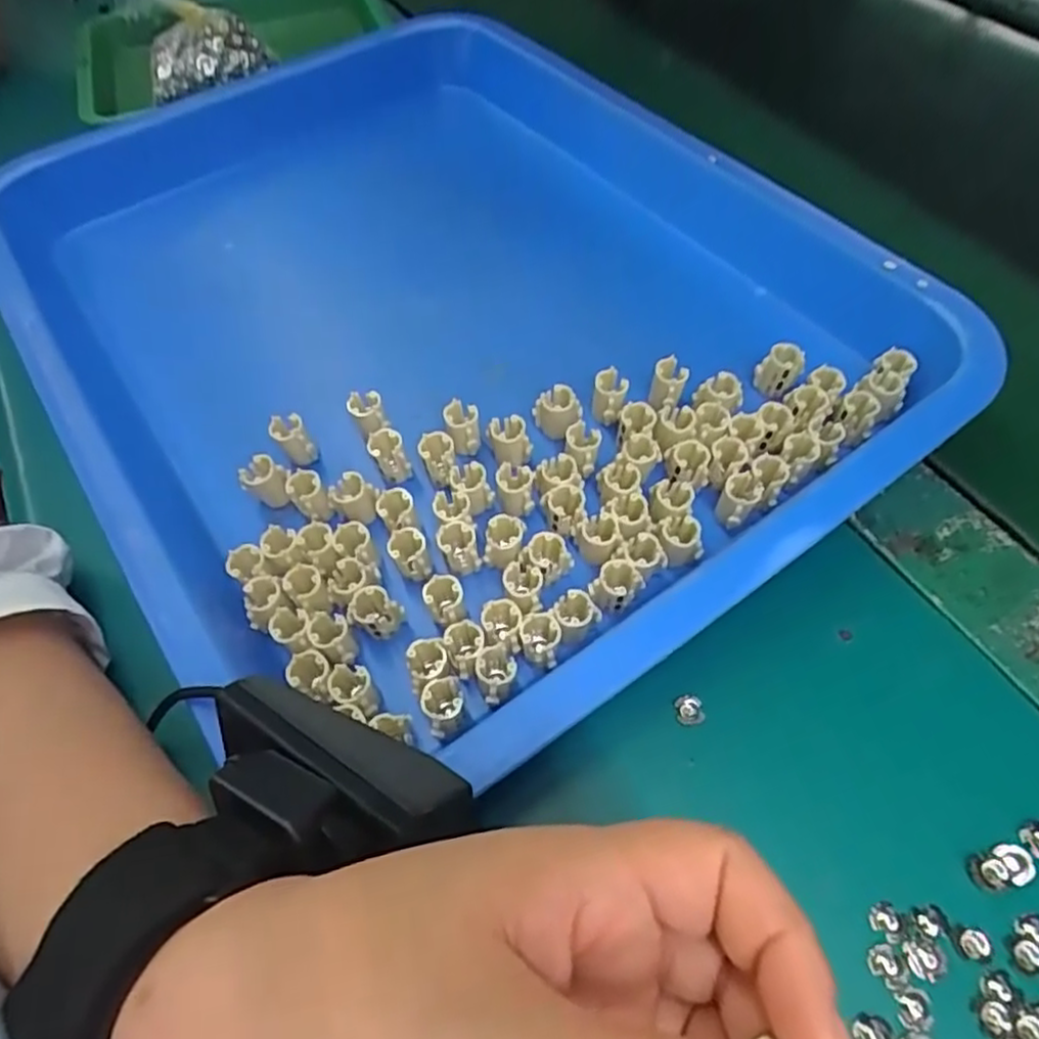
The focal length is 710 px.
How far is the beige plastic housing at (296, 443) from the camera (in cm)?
30.0
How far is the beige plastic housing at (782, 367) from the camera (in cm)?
31.1
